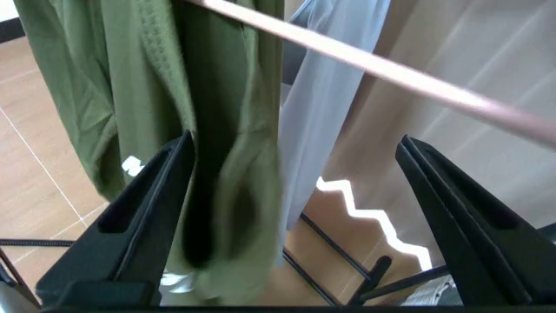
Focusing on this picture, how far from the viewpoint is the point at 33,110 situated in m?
1.231

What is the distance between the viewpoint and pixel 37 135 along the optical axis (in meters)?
1.176

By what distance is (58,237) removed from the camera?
0.985 m

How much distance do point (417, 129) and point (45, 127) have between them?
4.726 ft

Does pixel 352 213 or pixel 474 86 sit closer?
pixel 474 86

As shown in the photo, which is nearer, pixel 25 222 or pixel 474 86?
pixel 474 86

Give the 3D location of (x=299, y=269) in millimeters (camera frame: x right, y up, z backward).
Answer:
(86, -407, -1019)

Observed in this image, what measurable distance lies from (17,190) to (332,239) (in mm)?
1199

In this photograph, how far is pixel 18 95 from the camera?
1263mm

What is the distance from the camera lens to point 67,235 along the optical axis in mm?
993

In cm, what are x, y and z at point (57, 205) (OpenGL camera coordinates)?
(-80.8, -18.0, -104.0)

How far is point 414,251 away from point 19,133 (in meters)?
1.671

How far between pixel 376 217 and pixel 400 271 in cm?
21.3

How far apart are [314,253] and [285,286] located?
0.523ft

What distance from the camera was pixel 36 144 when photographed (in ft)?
3.786

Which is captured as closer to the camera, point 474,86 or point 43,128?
point 474,86

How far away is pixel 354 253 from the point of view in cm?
107.4

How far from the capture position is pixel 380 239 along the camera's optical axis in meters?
1.108

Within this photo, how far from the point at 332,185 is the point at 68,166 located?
3.530ft

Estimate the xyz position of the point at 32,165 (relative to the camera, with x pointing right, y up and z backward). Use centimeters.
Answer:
(-95.9, -3.4, -110.7)

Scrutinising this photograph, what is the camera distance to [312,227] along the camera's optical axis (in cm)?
110.3
